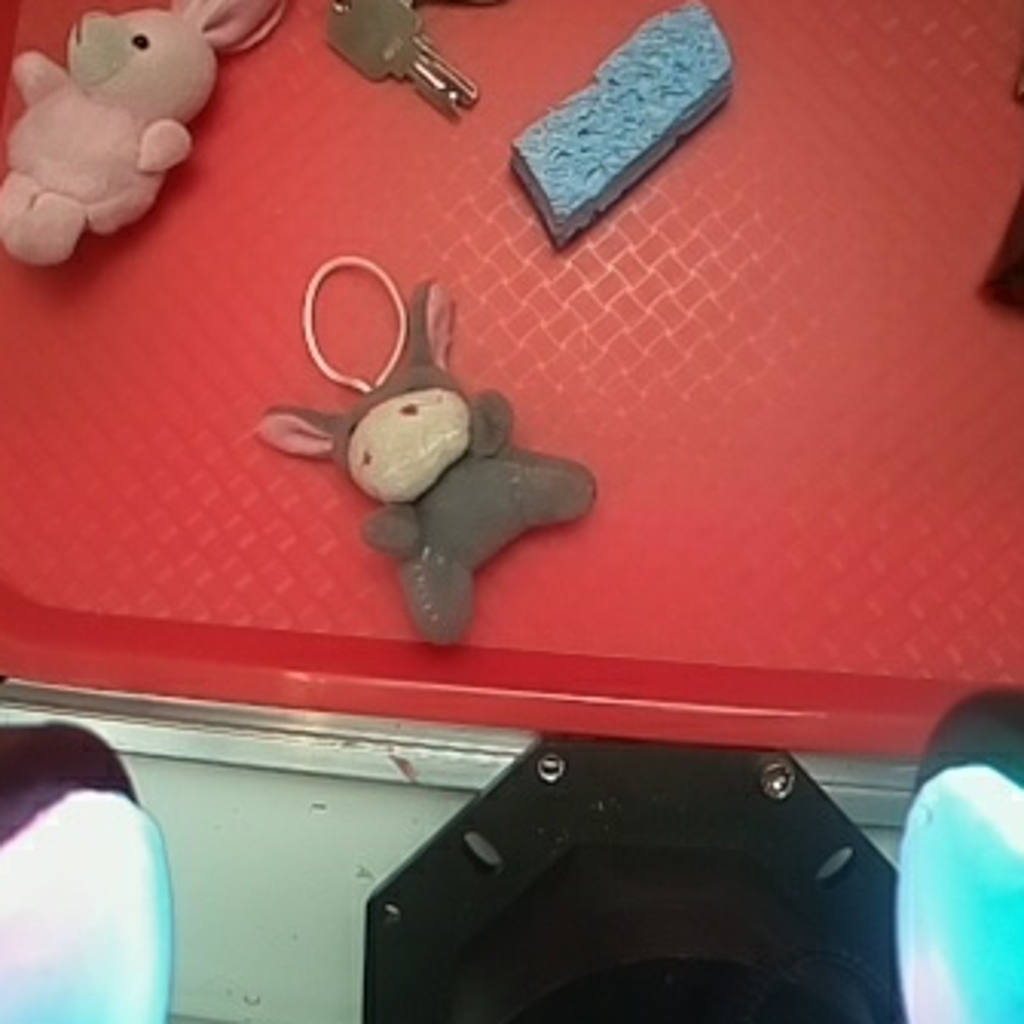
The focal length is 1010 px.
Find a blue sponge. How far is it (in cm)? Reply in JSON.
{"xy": [625, 117], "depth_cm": 27.6}
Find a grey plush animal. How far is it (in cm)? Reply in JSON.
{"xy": [441, 472], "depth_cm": 25.9}
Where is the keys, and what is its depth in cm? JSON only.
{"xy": [392, 1], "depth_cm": 29.8}
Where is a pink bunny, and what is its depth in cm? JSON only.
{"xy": [114, 105], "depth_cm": 27.3}
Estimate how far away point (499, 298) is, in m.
0.296
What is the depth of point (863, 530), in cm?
28.8
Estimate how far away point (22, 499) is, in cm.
29.7
